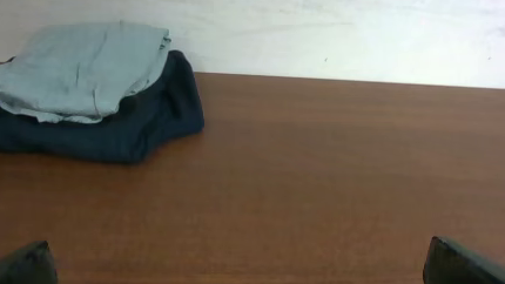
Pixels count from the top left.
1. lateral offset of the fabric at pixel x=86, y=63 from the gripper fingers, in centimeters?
17.8 cm left
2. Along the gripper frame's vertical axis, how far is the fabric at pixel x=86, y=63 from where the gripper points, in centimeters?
5.6 cm down
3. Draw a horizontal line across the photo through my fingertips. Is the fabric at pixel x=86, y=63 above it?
yes
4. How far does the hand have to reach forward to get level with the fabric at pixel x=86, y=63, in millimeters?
345 mm
